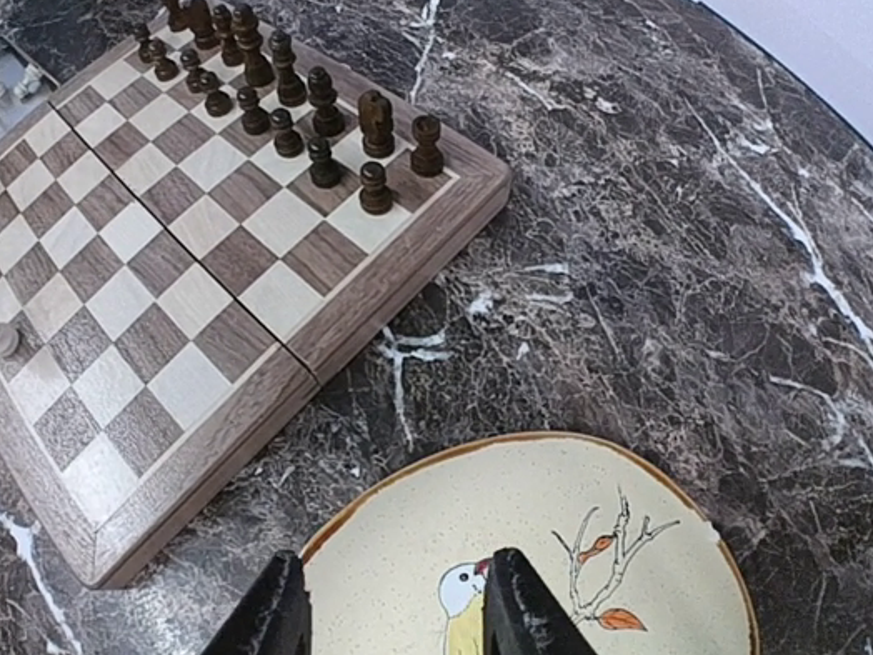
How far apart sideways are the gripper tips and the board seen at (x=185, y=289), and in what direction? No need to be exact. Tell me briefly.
0.10 metres to the left, more or less.
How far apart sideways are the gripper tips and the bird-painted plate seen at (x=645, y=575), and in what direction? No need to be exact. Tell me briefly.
0.10 metres to the right, more or less.
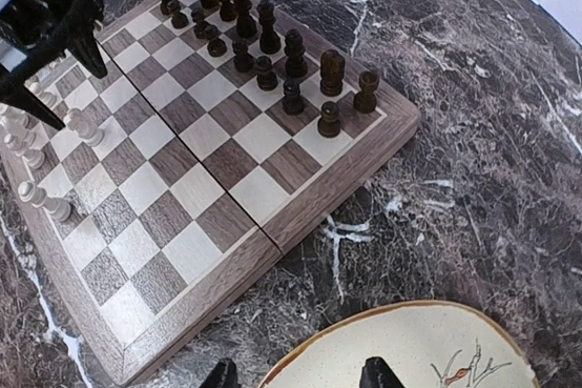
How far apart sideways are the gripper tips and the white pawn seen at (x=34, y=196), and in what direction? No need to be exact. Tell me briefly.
0.18 metres to the left, more or less.
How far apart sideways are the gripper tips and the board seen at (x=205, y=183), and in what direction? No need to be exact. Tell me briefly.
0.06 metres to the left, more or less.
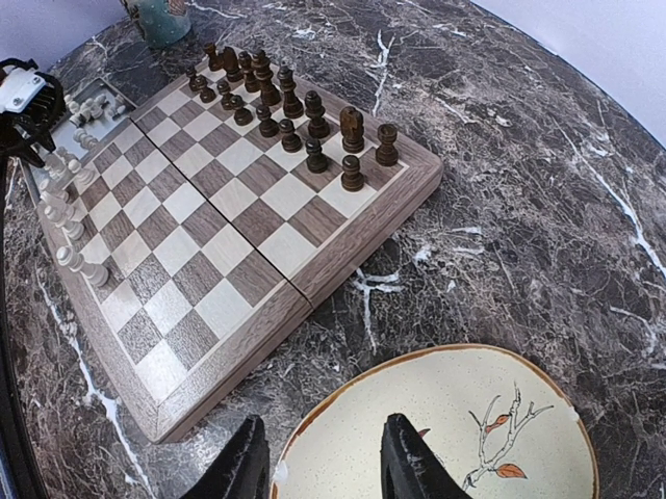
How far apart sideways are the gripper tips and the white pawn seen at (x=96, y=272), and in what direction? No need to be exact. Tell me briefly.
0.17 metres to the left, more or less.
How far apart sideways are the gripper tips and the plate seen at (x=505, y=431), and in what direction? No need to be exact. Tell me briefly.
0.11 metres to the right, more or less.
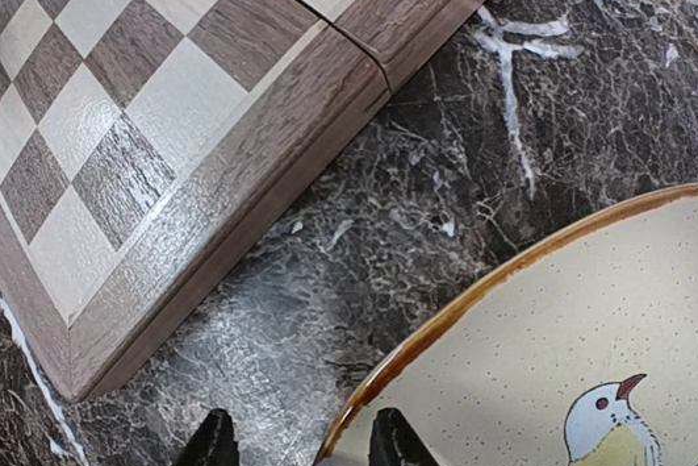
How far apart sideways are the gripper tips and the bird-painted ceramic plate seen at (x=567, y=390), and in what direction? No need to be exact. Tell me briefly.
0.07 metres to the right, more or less.
